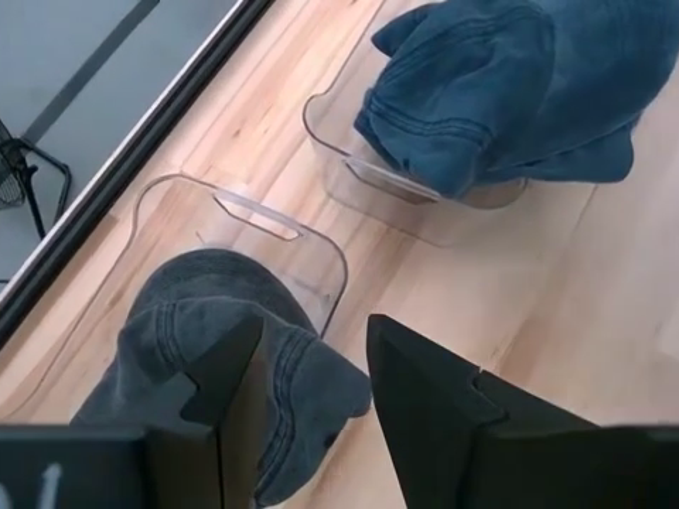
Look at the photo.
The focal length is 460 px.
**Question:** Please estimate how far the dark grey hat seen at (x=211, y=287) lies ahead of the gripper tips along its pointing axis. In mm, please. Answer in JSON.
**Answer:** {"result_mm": 177}

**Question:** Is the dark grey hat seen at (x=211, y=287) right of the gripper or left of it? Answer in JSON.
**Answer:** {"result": "left"}

